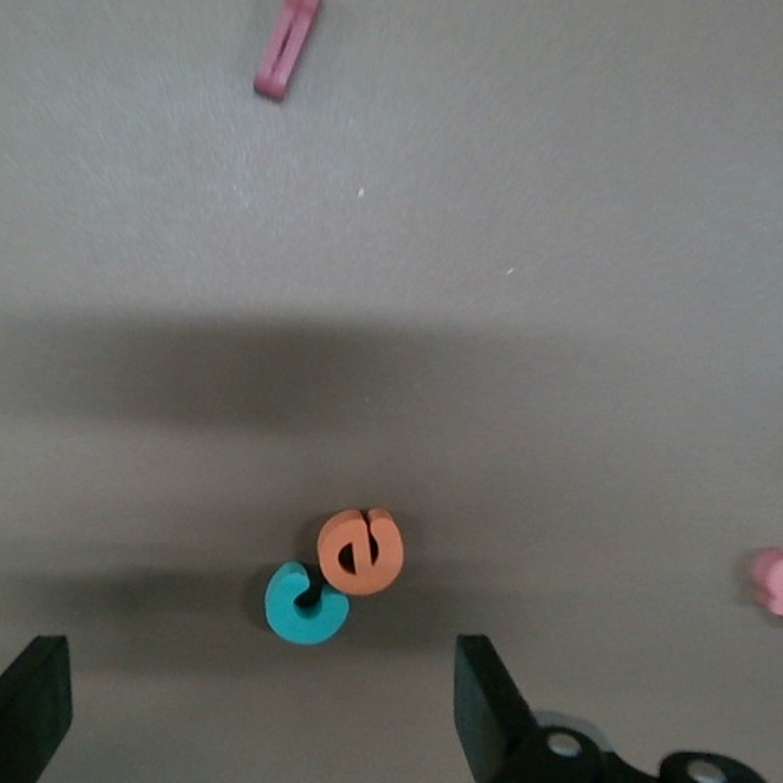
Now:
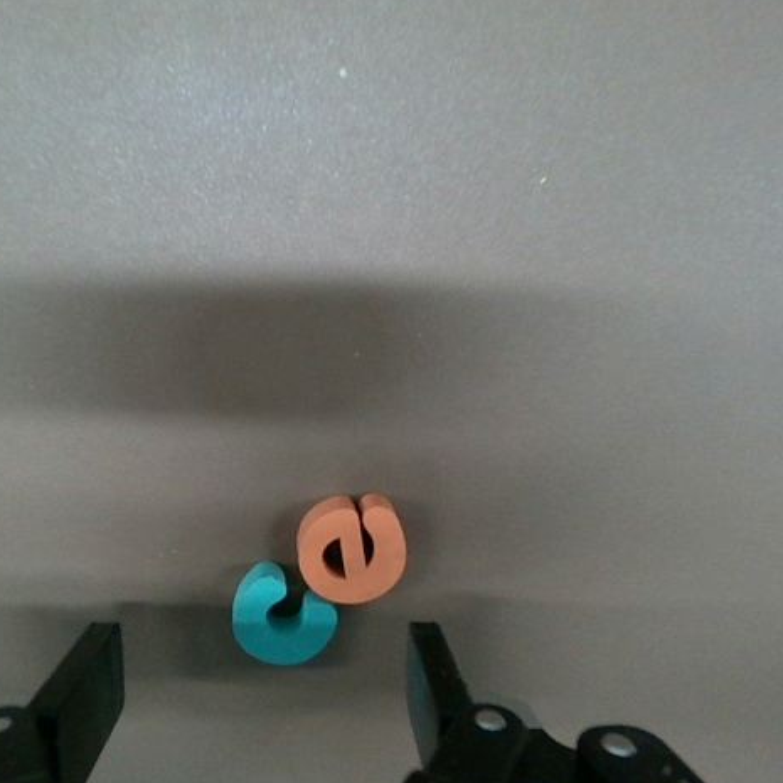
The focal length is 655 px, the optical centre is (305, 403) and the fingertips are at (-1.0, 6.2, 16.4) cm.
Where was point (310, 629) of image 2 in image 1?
[328, 615]
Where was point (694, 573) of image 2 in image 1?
[639, 567]
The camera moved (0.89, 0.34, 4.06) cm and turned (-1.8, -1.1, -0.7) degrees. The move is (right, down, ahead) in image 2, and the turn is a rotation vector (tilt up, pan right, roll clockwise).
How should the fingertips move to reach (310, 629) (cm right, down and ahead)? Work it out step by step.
Match in image 1: (328, 615)
Lens distortion: small
Corrected for the turn = (328, 615) rotated by (1.8, 1.1, 0.7) degrees = (338, 593)
Shift in y = 593 - 629 = -36 px
Pixels from centre = 593 - 403 = 190 px
Depth = (focal length * move down - pixels from centre * move ahead) / shift = (655 * 0.34 - 190 * 4.06) / (-36) = (222.7 - 771.4) / (-36) = -548.7 / (-36) = 15.2 cm
Right of the camera = (x - centre x) * depth / focal length = (310 - 305) * 15.2 / 655 = 0.1 cm
Down from the camera = (y - centre y) * depth / focal length = (629 - 403) * 15.2 / 655 = 5.2 cm
From the fingertips = (right, down, depth) - fingertips = (0.1, 5.2, 15.2) - (-1.0, 6.2, 16.4) = (1.1, -1.0, -1.2) cm
If I closed now, would that point be between the fingertips? maybe
